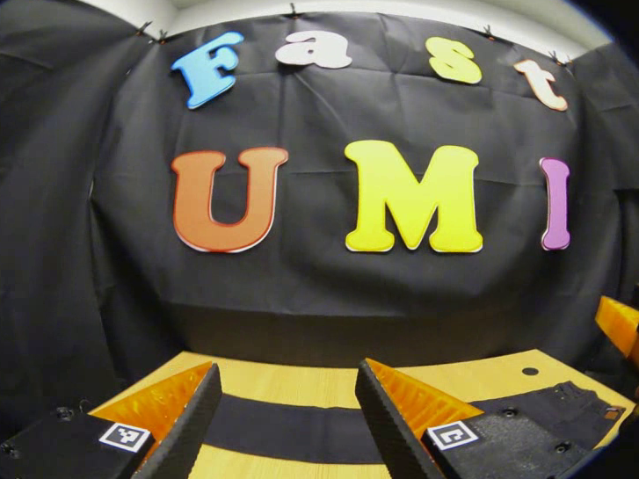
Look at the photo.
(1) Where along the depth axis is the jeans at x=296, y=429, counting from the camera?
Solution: 0.368 meters
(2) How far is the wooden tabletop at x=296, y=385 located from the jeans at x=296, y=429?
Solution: 0.136 meters
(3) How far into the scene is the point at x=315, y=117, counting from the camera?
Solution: 0.627 meters
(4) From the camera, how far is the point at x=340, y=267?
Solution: 0.567 meters
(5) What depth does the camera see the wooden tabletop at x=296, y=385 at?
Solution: 0.502 meters
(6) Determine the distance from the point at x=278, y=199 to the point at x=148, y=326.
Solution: 0.503 meters
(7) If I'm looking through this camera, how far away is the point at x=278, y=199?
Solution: 0.596 meters
